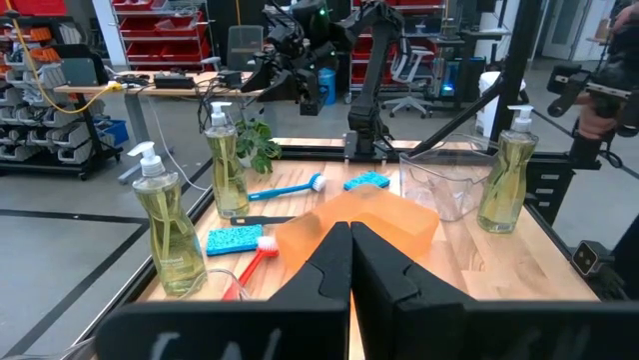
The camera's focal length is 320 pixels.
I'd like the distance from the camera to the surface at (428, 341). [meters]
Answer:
0.05m
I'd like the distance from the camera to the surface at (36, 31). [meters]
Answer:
2.25m
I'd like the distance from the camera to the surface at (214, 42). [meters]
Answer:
4.54m
